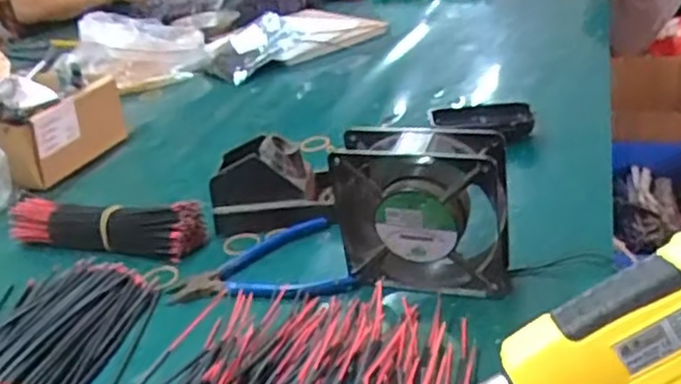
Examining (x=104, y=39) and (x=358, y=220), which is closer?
(x=358, y=220)

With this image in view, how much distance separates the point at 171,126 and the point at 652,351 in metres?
0.84

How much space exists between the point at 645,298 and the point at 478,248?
37.2 centimetres

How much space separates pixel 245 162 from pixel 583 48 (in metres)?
0.60

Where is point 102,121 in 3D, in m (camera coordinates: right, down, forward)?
(-0.300, -0.089, 0.857)

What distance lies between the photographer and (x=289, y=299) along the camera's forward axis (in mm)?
530

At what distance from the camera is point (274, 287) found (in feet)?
1.76

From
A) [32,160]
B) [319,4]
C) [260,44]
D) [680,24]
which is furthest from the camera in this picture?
[680,24]

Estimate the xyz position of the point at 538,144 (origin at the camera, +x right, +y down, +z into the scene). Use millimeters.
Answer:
(216, -52, 738)

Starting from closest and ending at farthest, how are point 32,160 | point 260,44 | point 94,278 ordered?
point 94,278 < point 32,160 < point 260,44

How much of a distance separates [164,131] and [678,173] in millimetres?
1333

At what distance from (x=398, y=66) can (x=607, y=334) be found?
78.3 centimetres

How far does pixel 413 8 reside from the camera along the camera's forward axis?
53.50 inches

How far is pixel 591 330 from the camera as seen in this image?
0.717 feet

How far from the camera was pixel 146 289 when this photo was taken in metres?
0.57

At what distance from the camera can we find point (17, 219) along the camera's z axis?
669 mm

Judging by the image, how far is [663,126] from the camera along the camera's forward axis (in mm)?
1628

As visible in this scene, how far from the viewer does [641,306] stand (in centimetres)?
21.5

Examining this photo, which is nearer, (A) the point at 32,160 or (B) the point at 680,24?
(A) the point at 32,160

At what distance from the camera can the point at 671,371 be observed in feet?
0.71

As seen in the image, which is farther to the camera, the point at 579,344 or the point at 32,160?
the point at 32,160

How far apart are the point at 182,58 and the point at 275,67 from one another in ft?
0.57

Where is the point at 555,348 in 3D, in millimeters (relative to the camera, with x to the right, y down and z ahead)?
(70, 50, 220)
